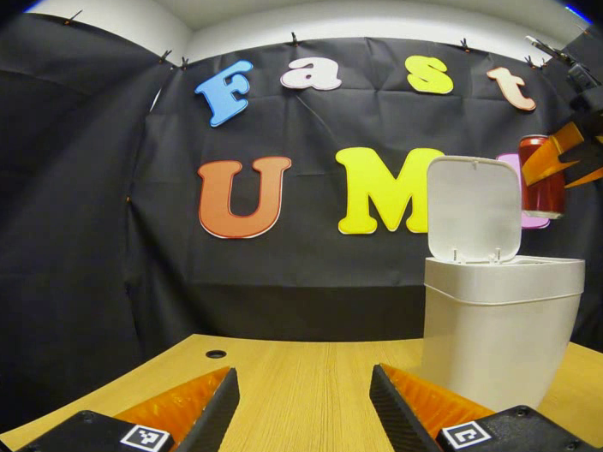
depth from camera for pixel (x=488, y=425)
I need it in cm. about 5.1 cm
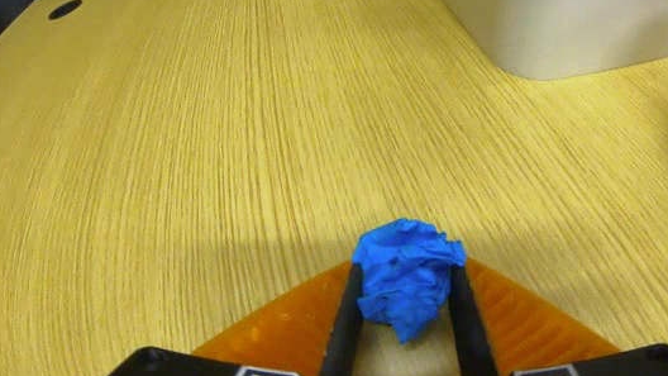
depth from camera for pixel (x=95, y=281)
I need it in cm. about 16.5 cm
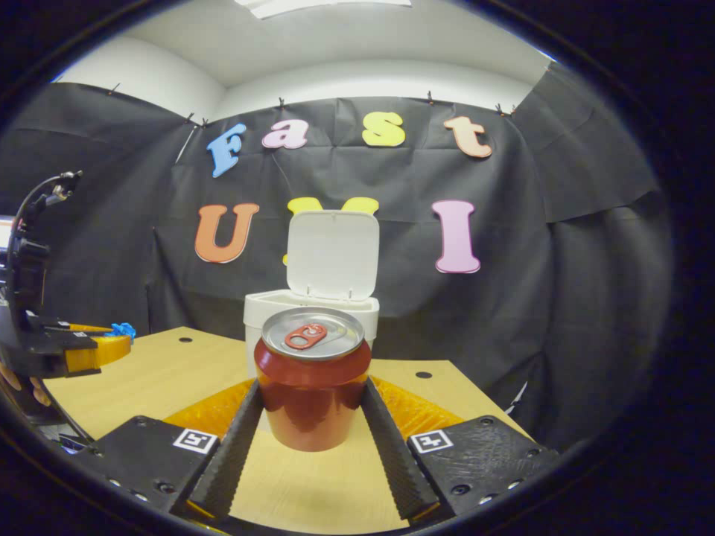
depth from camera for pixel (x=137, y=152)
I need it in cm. about 59.8 cm
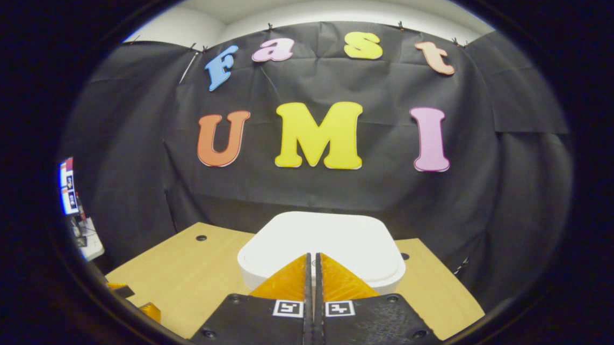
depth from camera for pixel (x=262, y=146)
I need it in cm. about 70.7 cm
